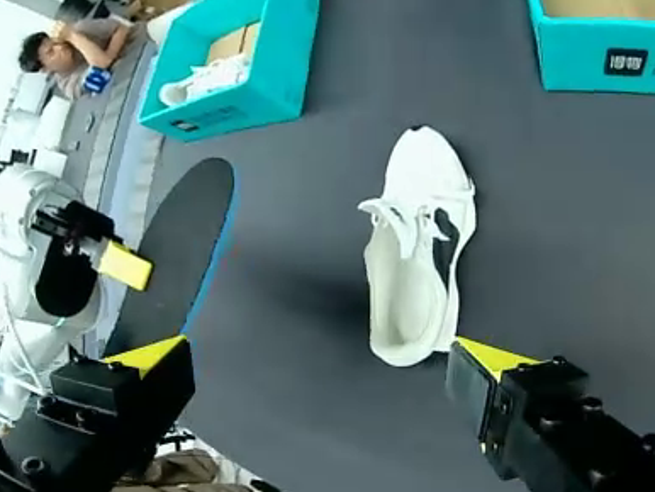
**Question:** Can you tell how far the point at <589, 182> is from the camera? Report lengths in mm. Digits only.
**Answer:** 339

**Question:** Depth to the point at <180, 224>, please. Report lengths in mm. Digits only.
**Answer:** 237

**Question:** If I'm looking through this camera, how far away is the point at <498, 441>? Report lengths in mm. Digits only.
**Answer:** 73

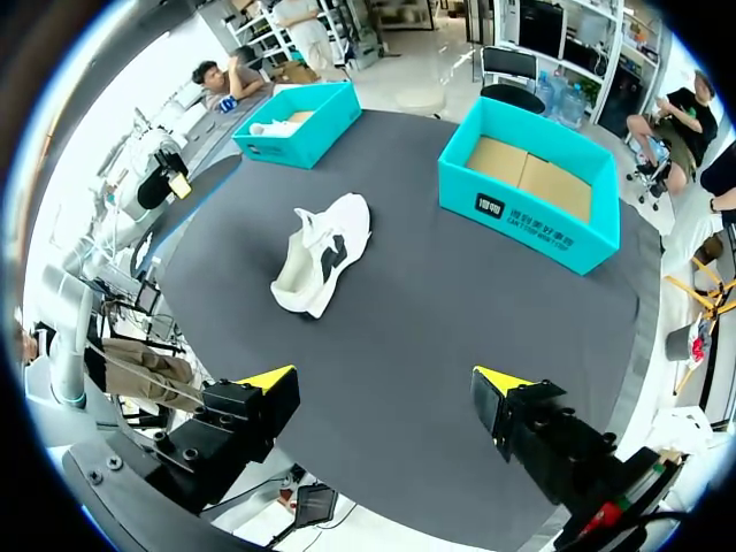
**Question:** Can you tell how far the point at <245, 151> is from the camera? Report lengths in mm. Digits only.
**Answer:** 697

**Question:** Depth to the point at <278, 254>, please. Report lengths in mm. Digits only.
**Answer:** 565

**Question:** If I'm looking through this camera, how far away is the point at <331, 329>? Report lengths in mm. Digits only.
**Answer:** 478

